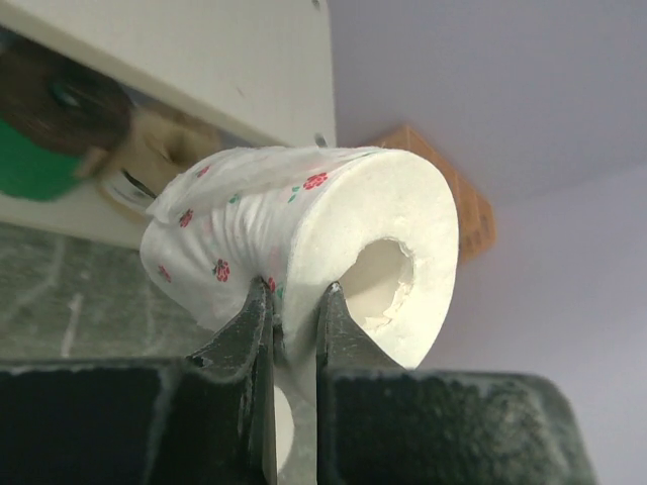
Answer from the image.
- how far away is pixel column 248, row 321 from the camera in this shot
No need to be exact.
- about 10 cm
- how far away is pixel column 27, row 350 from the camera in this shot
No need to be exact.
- about 43 cm
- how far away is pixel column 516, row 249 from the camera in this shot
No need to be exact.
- about 78 cm
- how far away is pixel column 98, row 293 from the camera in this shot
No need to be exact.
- about 49 cm
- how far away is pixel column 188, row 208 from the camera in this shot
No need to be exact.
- about 18 cm
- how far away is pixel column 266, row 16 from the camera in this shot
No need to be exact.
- about 31 cm
